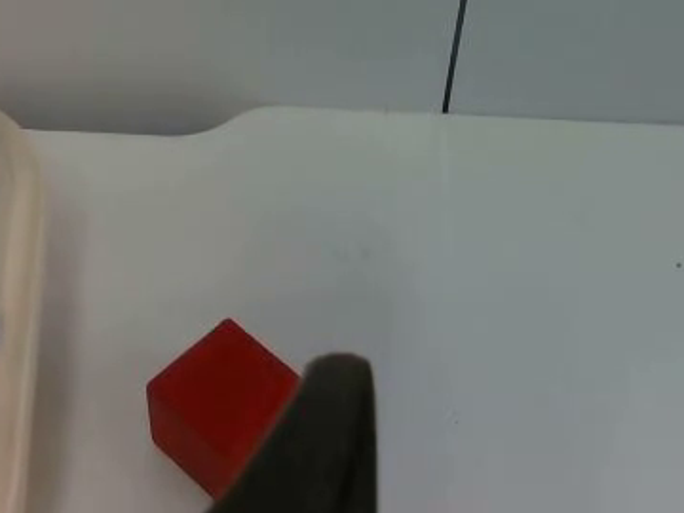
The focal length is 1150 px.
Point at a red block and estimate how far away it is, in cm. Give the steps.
Location: (215, 399)
Edges: (169, 458), (263, 345)
Size in the image = √((263 − 169)² + (458 − 345)²) = 147 px
Real size ≈ 6.5 cm
Distance from the camera = focal length × real size / size in the image = 1150 × 6.5 / 147 = 50.9 cm
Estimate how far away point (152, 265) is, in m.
0.608
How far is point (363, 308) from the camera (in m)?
0.602
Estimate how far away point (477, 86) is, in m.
0.695
